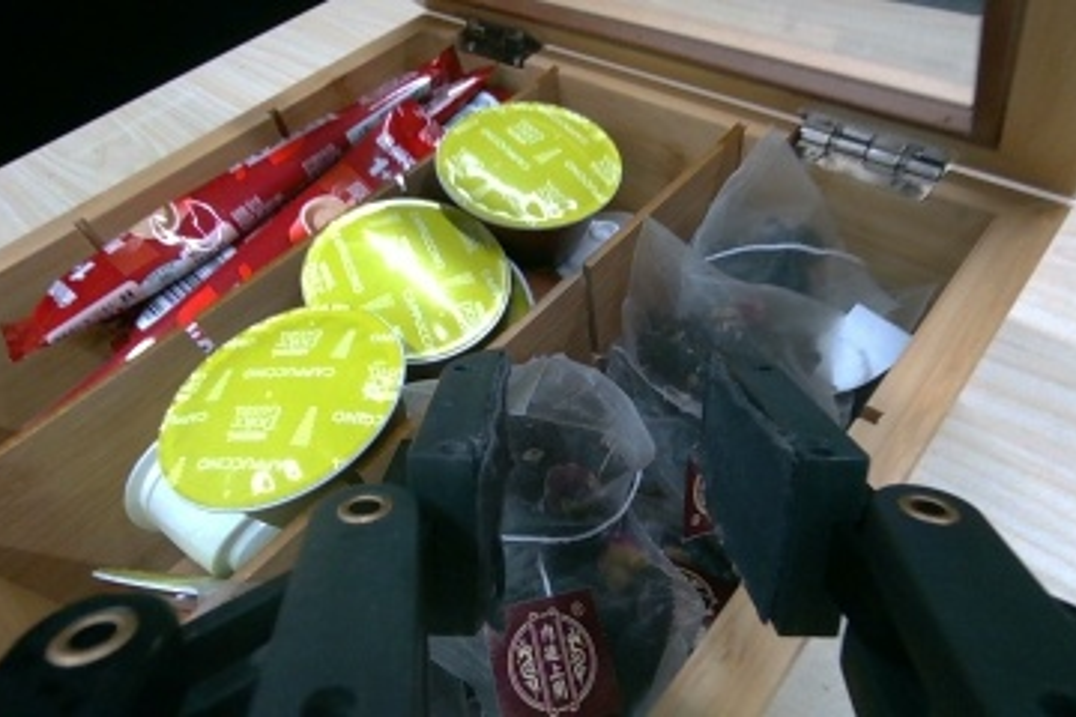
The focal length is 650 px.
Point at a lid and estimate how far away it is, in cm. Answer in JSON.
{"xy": [282, 407], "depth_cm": 12.9}
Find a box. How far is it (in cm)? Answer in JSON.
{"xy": [25, 524], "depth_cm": 15.1}
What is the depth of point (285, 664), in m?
0.05
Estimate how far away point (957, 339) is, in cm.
12.7
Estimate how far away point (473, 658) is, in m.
0.11
